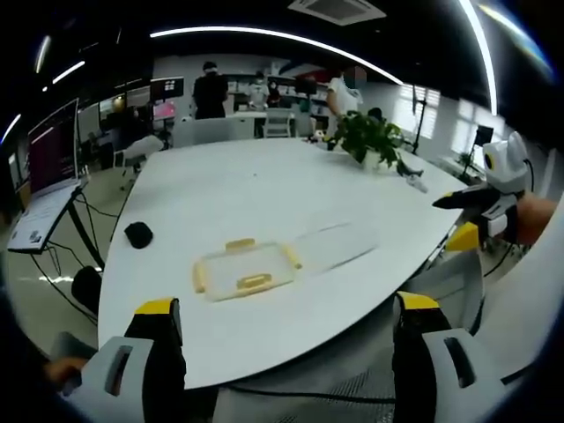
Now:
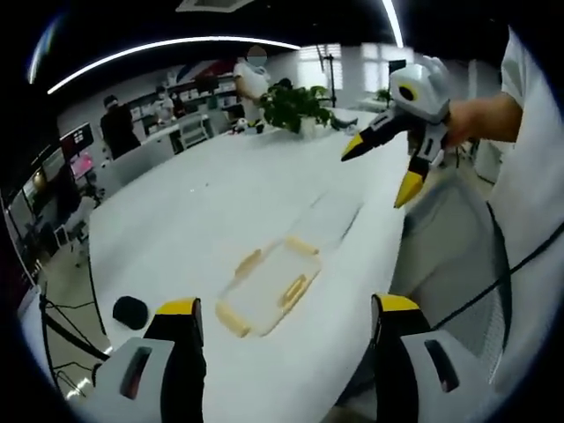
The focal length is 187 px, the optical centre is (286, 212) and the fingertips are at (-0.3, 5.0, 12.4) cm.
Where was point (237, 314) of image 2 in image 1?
[204, 276]
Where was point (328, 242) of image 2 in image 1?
[315, 265]
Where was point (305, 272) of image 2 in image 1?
[274, 275]
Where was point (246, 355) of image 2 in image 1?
[189, 306]
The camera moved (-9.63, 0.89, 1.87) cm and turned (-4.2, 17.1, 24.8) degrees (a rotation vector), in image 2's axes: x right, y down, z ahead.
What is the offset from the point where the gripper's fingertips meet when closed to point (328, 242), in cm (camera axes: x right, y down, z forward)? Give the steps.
Same point in image 1: (315, 265)
Lens distortion: small
Corrected for the turn = (315, 265) rotated by (4.2, -17.1, -24.8) degrees = (277, 245)
Parallax in x = 277 − 328 = -51 px
Pixels from centre = 277 − 286 = -9 px
Depth = (focal length × move right − pixels from centre × move ahead) / parallax = (187 × (-9.63) − (-9) × 1.87) / (-51) = (-1800.81 − (-16.83)) / (-51) = -1783.98 / (-51) = 35.0 cm
Right of the camera ≈ 8.0 cm
Down from the camera ≈ 5.8 cm
From the fingertips = (right, down, depth) − fingertips = (8.0, 5.8, 35.0) − (-0.3, 5.0, 12.4) = (8.3, 0.8, 22.6) cm
Would the fingertips close on that exact spot? no
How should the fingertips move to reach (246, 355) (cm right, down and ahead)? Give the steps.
Same point in image 1: (189, 306)
Lens distortion: large, but it mostly cancels out here
Corrected for the turn = (189, 306) rotated by (4.2, -17.1, -24.8) degrees = (170, 354)
Parallax in x = 170 − 246 = -76 px
Pixels from centre = 170 − 286 = -116 px
Depth = (focal length × move right − pixels from centre × move ahead) / parallax = (187 × (-9.63) − (-116) × 1.87) / (-76) = (-1800.81 − (-216.92)) / (-76) = -1583.89 / (-76) = 20.8 cm
Right of the camera ≈ -5.9 cm
Down from the camera ≈ 20.8 cm
From the fingertips = (right, down, depth) − fingertips = (-5.9, 20.8, 20.8) − (-0.3, 5.0, 12.4) = (-5.6, 15.8, 8.4) cm
Would the fingertips close on that exact spot? no
